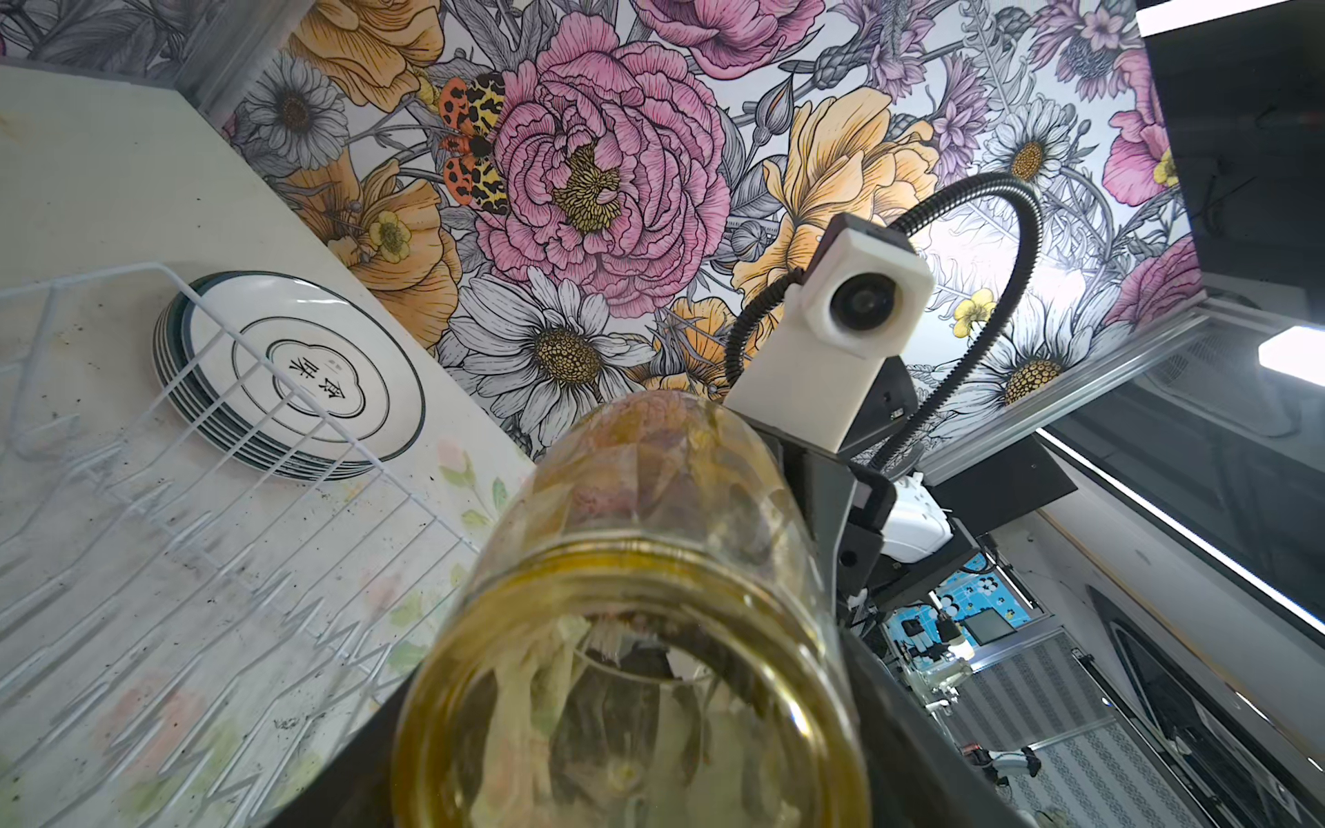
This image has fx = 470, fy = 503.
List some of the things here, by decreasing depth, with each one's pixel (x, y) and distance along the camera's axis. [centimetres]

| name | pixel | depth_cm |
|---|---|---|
| white plate | [339, 355] | 47.1 |
| white plate | [224, 436] | 34.1 |
| white dish rack | [190, 633] | 29.3 |

